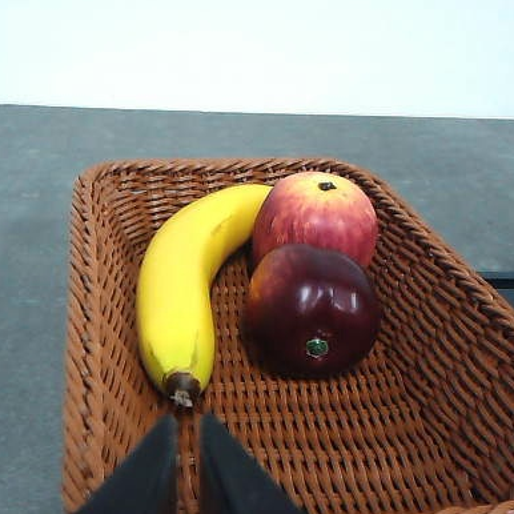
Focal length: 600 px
1. Which way should a wrist camera swing, right or left, to re-center its view from the banana @ (x=188, y=249) to the dark purple round fruit @ (x=309, y=325)?
A: left
B: right
B
2. Someone named the side of the dark purple round fruit @ (x=309, y=325) that the banana @ (x=188, y=249) is on and got it wrong. Which side did they name, right or left?
A: right
B: left
A
